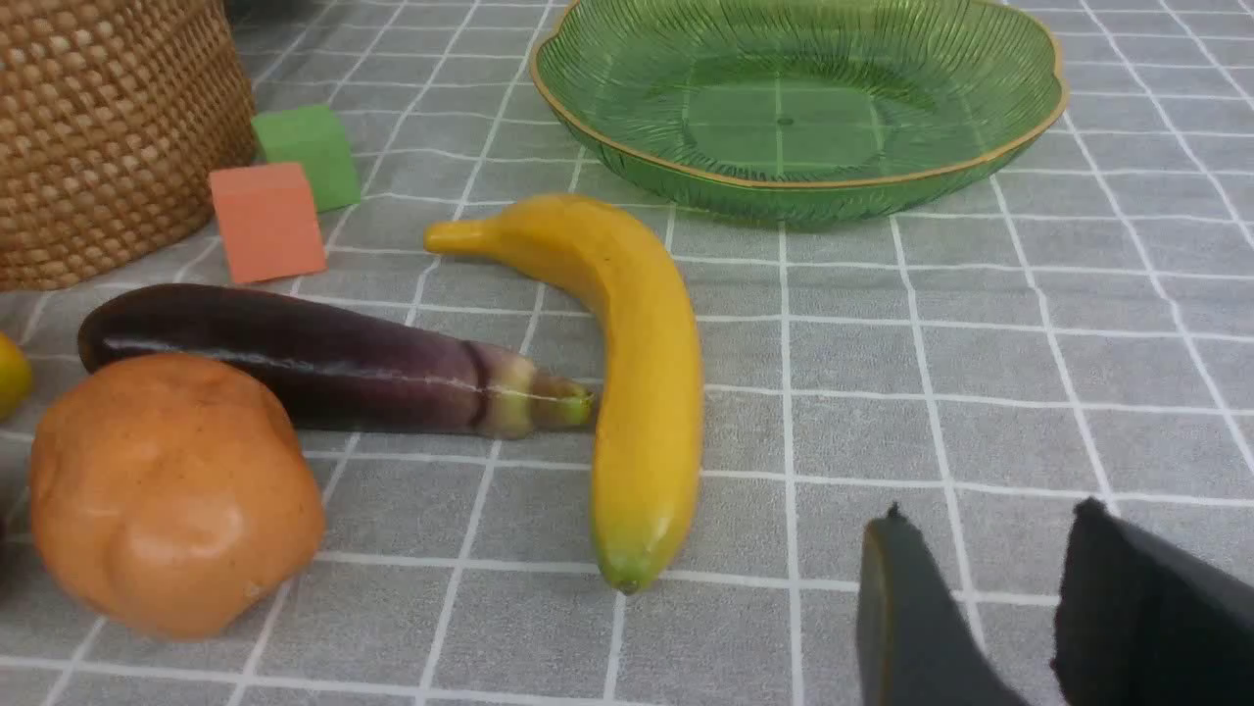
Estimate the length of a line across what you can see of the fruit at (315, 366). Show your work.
Real size ~ 14.9 cm
Opposite edges: (92, 312), (560, 427)
Size in pixels = sqrt((560 - 92)**2 + (427 - 312)**2) = 482 px
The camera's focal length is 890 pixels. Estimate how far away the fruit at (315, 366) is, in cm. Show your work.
Distance = focal length * real size / size in pixels = 890 * 14.9 / 482 = 27.5 cm
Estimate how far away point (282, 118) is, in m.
0.398
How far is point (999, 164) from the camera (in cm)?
36.8
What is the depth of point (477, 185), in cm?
42.0
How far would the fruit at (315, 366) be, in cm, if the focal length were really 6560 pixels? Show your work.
Distance = focal length * real size / size in pixels = 6560 * 14.9 / 482 = 202.8 cm
